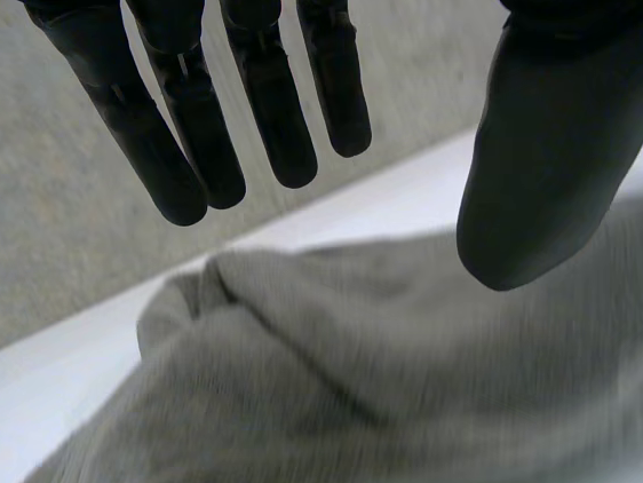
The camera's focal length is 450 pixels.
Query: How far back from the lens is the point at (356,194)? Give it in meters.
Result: Approx. 0.711 m
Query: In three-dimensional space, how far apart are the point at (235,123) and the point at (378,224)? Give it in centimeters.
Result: Approx. 29.2 cm
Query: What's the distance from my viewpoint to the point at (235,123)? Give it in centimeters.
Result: Approx. 67.7 cm
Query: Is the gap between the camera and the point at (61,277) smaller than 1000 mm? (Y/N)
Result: Y
